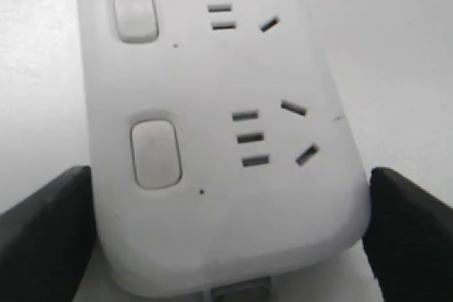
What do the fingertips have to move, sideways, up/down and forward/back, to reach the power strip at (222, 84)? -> left 3 mm; up 33 mm; forward 14 mm
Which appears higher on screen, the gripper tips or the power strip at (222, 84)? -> the power strip at (222, 84)
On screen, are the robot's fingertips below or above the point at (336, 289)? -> above
